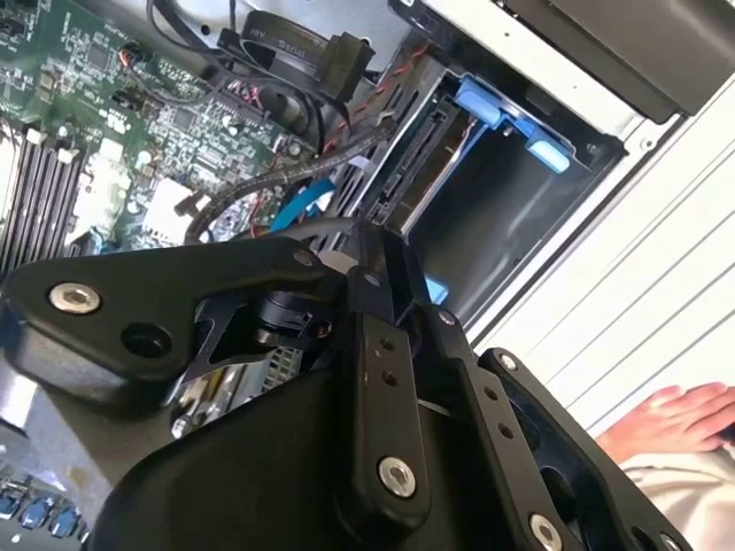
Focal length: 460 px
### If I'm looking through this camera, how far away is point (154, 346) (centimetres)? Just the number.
7.4

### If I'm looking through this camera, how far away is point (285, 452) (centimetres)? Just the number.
7.1

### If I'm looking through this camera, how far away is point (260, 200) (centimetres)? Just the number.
31.8

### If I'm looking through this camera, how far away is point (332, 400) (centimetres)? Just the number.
8.5

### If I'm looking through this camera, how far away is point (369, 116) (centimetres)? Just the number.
21.8

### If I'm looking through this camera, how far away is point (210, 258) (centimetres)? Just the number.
9.5

